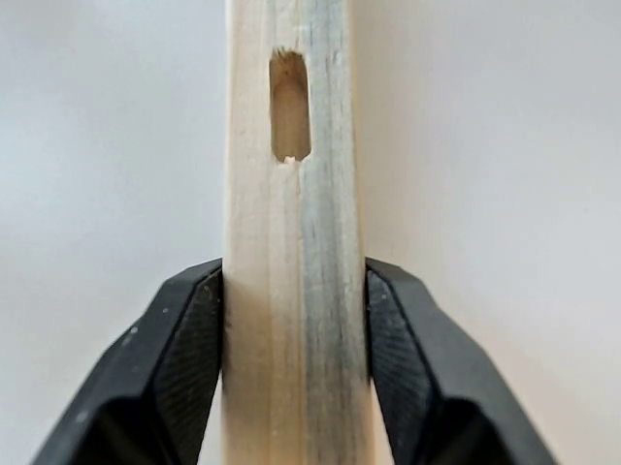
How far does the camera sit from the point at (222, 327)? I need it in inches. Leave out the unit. 3.3
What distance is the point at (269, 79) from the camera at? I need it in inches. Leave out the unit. 3.5
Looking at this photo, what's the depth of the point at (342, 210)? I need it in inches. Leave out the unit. 3.3
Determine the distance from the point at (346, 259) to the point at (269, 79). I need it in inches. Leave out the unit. 2.3
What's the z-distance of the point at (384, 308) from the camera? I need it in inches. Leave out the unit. 2.8
